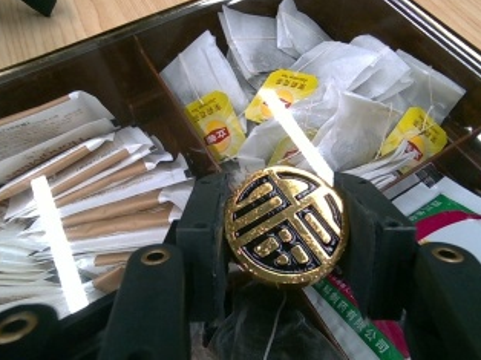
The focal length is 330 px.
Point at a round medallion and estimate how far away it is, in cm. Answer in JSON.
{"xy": [285, 225], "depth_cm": 8.8}
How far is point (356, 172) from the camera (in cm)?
13.1
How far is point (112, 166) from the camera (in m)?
0.152
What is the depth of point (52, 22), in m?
0.245
